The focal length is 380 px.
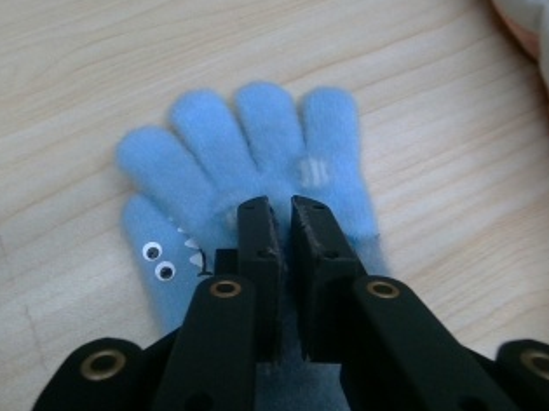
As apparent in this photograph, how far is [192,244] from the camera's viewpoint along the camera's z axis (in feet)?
0.313

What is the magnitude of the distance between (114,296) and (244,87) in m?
0.085

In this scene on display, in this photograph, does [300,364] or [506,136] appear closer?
[300,364]

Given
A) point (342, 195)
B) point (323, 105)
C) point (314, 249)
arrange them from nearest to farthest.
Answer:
1. point (314, 249)
2. point (342, 195)
3. point (323, 105)

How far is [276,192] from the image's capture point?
0.346ft

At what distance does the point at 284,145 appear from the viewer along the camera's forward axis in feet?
0.389

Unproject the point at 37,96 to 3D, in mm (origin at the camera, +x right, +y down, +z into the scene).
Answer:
(-88, -41, 133)

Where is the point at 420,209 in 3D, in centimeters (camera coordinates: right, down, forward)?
(4.7, 0.1, 12.5)

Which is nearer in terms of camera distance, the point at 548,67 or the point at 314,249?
the point at 314,249

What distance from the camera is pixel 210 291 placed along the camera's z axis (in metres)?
0.070

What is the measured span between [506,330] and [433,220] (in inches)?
1.44

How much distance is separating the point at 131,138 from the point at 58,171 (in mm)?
27

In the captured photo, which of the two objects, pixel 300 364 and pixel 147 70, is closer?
pixel 300 364

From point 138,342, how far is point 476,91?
0.145 metres

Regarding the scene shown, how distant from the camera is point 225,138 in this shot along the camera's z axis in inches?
4.86

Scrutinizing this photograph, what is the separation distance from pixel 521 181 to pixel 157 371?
0.421ft

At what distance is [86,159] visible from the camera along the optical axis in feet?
0.408

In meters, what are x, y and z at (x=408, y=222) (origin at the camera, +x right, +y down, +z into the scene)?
(0.042, 0.005, 0.123)

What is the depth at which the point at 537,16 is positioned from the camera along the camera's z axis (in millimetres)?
134

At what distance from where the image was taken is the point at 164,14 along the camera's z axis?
152 mm

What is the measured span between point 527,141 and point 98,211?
14.8 cm

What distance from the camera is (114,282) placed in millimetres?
109

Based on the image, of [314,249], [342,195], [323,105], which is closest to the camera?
[314,249]
